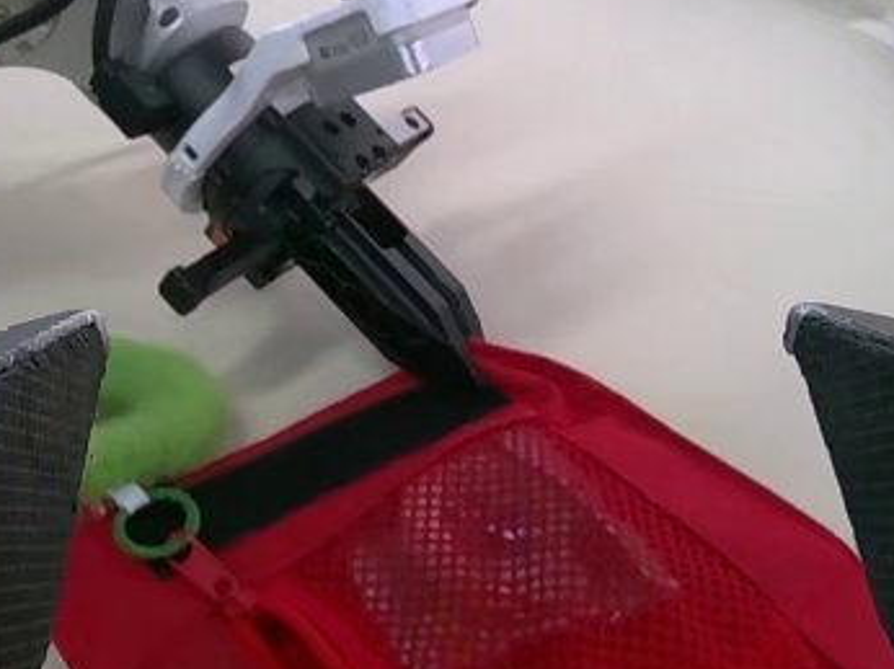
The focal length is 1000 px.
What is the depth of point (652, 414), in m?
0.304
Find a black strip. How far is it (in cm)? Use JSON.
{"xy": [267, 489], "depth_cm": 27.8}
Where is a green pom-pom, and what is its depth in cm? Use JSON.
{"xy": [164, 406], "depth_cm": 28.6}
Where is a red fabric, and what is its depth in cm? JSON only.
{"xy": [554, 665], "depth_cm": 23.6}
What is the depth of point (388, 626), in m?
0.241
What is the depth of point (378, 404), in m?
0.302
